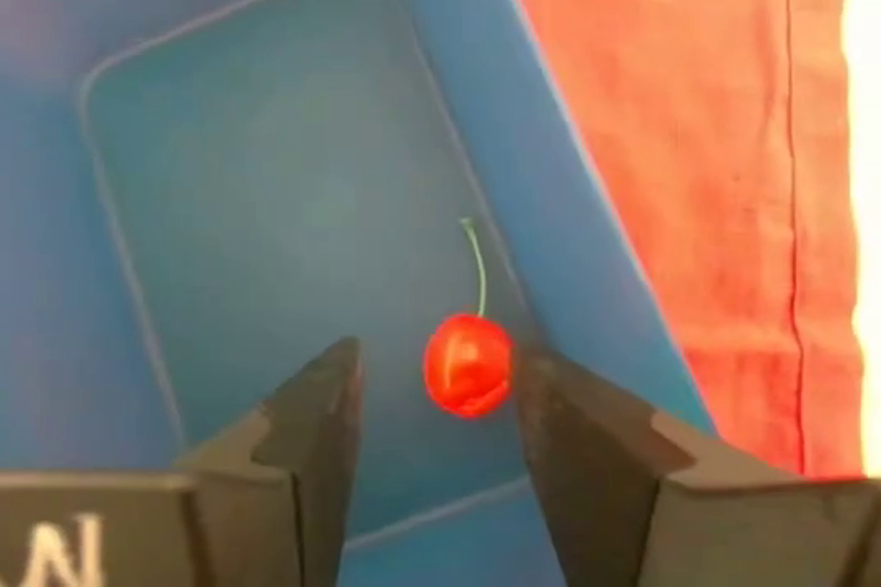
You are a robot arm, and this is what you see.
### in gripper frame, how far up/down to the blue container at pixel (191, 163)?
It's 3.1 cm up.

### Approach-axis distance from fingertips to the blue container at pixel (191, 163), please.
7.9 cm forward.

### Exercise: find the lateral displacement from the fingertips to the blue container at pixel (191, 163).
It's 7.1 cm to the left.

